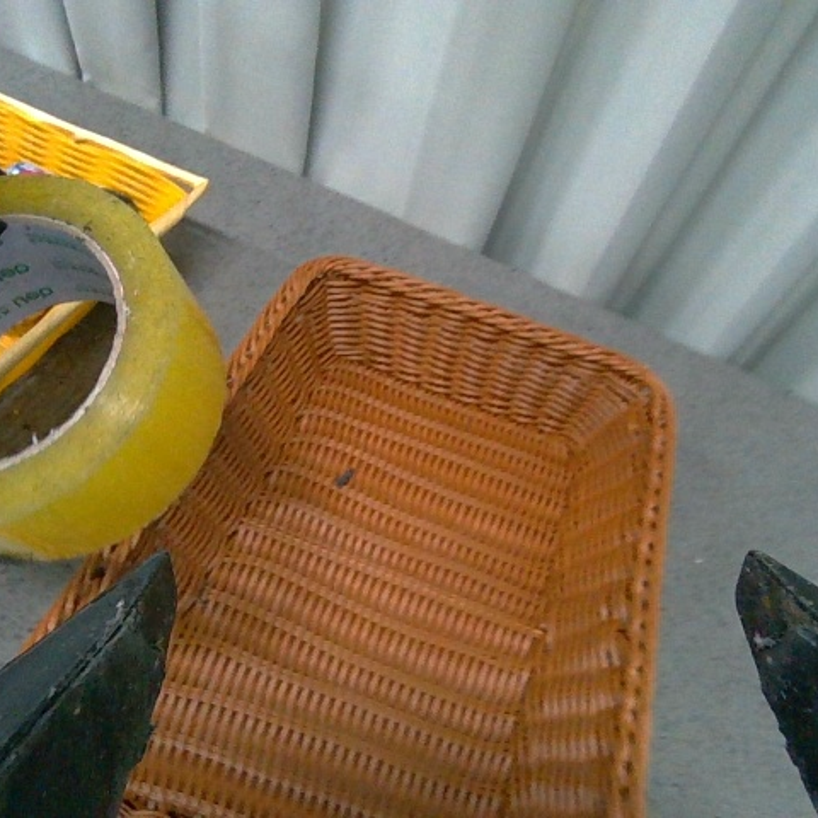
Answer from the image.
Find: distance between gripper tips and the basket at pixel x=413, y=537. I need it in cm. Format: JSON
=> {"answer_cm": 28.0}
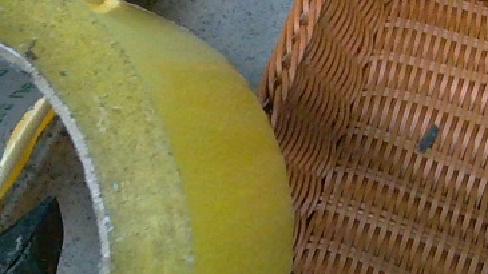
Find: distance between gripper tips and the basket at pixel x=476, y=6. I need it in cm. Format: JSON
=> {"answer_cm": 24.2}
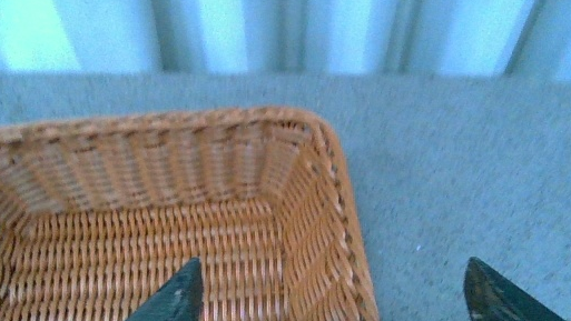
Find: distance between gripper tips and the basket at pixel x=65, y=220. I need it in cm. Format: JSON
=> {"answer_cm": 25.8}
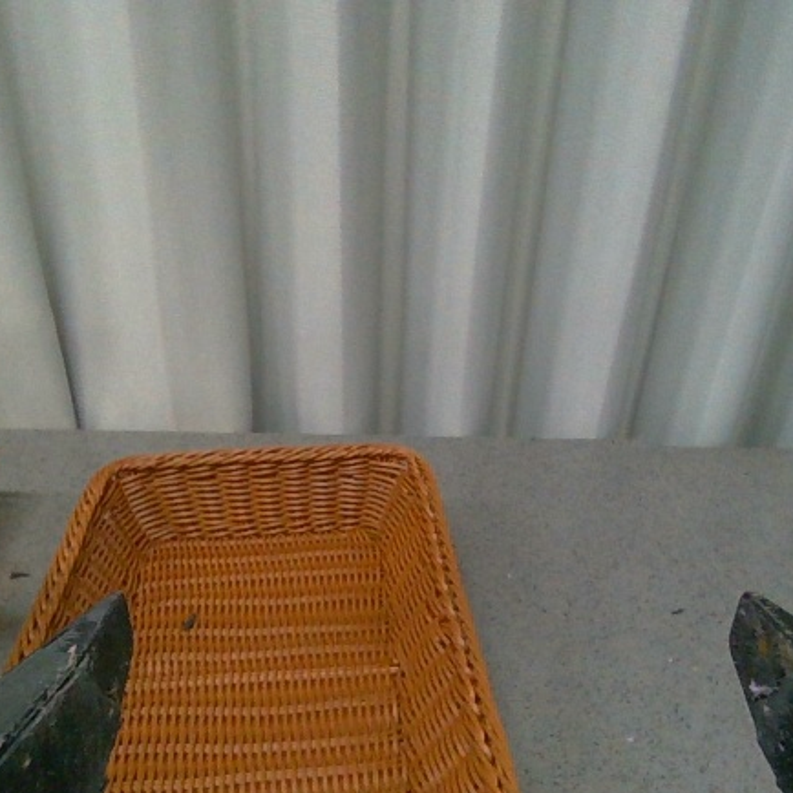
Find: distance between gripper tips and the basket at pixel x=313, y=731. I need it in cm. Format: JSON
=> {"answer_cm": 32.6}
